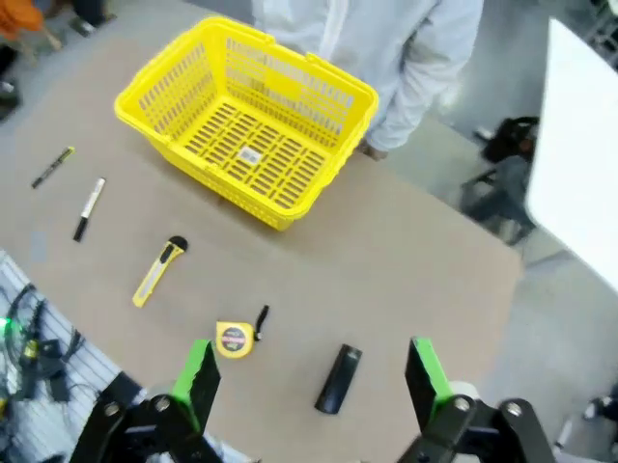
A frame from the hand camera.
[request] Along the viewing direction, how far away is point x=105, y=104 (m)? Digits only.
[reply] 0.669
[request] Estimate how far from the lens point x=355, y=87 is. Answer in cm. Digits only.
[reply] 50.3
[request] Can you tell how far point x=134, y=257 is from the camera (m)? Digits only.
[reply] 0.583
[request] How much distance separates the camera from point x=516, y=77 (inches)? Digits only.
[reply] 84.0
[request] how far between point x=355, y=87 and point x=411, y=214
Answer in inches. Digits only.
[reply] 10.8
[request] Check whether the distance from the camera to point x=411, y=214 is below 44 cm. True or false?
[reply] false
